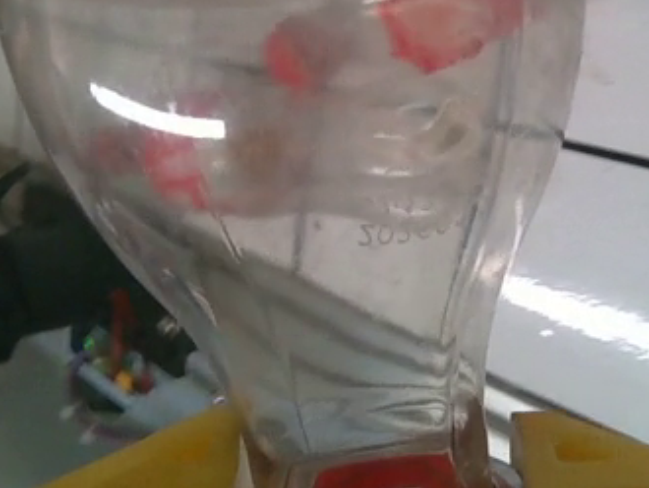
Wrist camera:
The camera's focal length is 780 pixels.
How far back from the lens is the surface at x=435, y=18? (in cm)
approximately 7.3 cm
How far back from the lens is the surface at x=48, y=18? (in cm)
approximately 7.6 cm
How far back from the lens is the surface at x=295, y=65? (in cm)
approximately 7.2 cm
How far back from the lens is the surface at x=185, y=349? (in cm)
approximately 45.4 cm
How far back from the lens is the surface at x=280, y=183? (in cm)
approximately 7.4 cm
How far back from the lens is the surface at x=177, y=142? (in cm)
approximately 7.4 cm
